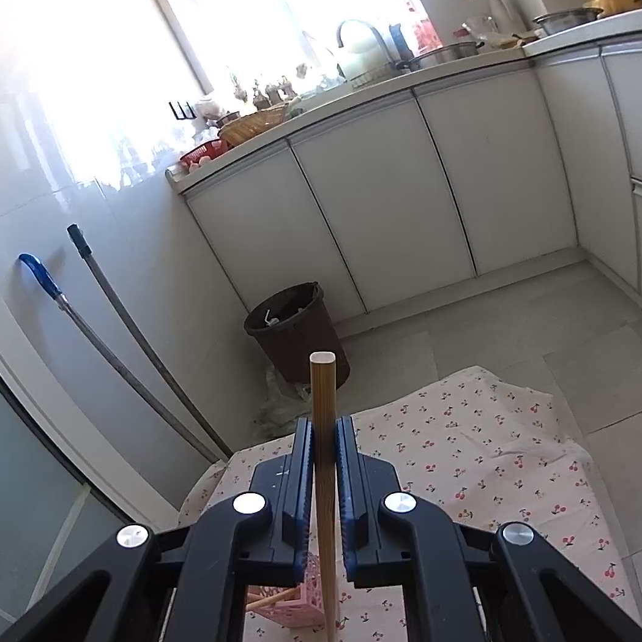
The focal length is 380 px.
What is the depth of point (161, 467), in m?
0.749
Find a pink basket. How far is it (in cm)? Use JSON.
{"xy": [302, 611], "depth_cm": 31.8}
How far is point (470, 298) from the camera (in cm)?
125.9
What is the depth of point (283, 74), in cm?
139.2
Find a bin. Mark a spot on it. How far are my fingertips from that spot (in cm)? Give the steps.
Where the fingertips would meet: pixel (328, 442), depth ≈ 12.9 cm
Bin: pixel (302, 329), depth ≈ 105.2 cm
Forward = object depth - fingertip depth = 105.2 - 12.9 = 92.3 cm
Right of the fingertips ≈ -6.3 cm
Down from the fingertips ≈ -6.1 cm
Straight-line distance = sqrt(forward^2 + right^2 + down^2) = sqrt(92.3^2 + (-6.3)^2 + (-6.1)^2) = 92.7 cm
